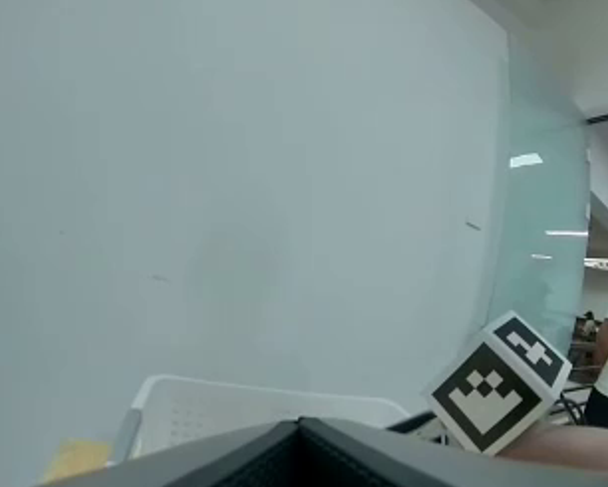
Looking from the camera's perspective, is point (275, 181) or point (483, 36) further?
point (483, 36)

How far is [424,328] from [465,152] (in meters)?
0.685

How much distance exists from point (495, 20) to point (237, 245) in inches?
63.99

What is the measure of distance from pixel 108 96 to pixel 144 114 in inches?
4.35

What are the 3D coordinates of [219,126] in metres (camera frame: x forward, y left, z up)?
(0.760, 0.221, 0.314)

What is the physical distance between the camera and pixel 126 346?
26.56 inches

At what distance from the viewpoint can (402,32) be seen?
96.4 cm

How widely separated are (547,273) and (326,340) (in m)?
1.099

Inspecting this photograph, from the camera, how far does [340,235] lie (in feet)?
2.896

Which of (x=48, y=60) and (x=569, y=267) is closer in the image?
(x=48, y=60)

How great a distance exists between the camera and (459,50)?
106.6 centimetres

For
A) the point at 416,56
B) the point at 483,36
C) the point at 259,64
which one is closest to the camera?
the point at 259,64

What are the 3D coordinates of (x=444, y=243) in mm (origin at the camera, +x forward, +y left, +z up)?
(1026, -502, 5)

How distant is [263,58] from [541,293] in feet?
4.728

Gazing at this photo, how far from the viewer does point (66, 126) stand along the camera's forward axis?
0.622m

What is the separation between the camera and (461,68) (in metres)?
1.066

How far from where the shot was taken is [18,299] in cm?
57.8

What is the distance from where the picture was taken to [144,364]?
68.8 cm

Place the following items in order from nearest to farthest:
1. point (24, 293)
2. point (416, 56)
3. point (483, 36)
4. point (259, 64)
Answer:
point (24, 293) < point (259, 64) < point (416, 56) < point (483, 36)

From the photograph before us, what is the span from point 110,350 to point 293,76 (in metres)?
0.909

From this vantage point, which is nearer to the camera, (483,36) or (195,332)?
(195,332)

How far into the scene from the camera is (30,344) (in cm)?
58.5

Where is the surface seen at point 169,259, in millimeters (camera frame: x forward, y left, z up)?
(719, 339, -37)
